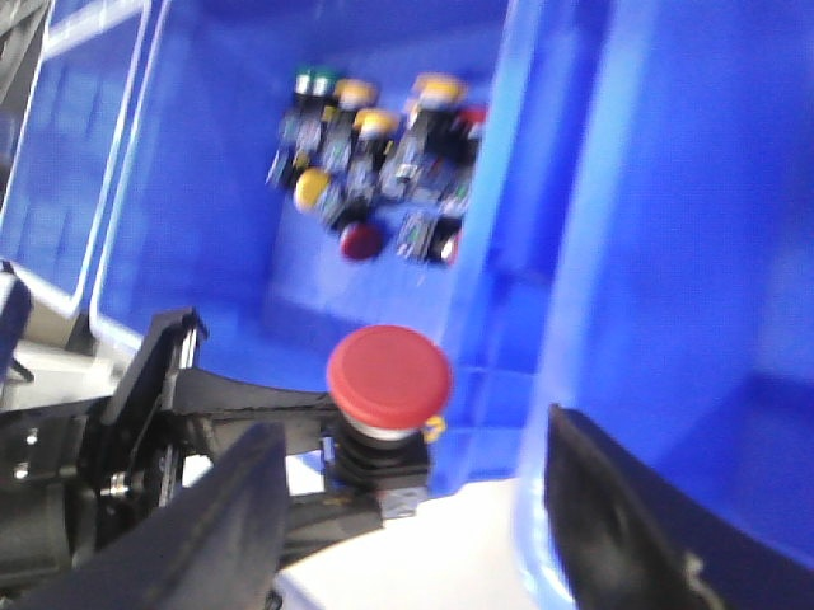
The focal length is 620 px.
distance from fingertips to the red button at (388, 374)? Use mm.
72 millimetres
